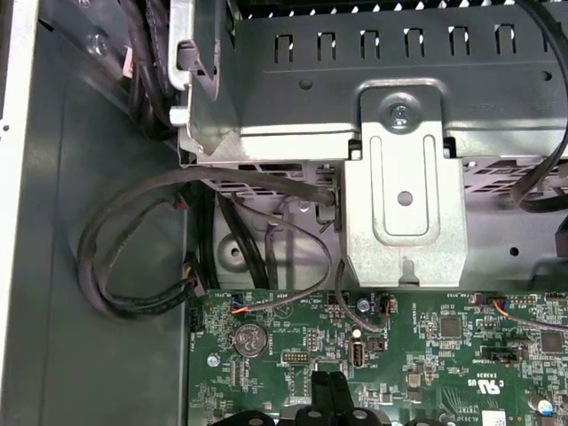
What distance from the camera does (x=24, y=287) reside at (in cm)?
9.9

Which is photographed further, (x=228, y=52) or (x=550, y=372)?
(x=550, y=372)

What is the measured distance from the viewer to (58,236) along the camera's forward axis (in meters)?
0.11

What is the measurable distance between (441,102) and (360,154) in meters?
0.04

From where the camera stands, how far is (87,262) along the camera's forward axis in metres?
0.12

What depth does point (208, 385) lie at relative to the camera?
0.22 m

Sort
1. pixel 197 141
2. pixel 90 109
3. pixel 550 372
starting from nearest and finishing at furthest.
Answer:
pixel 197 141, pixel 90 109, pixel 550 372

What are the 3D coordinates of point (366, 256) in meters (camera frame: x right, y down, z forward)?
(0.033, 0.015, 0.139)

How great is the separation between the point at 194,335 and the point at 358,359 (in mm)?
103

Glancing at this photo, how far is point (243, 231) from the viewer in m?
0.24

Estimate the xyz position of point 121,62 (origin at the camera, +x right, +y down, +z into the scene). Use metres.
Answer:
(-0.068, -0.065, 0.145)

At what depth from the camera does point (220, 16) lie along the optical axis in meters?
0.13

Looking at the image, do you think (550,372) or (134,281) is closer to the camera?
(134,281)

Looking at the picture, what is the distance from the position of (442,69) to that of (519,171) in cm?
6.5

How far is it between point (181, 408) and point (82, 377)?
10.9cm

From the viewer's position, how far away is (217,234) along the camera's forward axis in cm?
24.2

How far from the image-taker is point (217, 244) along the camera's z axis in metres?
0.24

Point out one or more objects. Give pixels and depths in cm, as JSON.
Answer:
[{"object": "metal bracket", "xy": [404, 204], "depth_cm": 14.0}, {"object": "coin battery", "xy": [250, 337], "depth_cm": 21.4}]
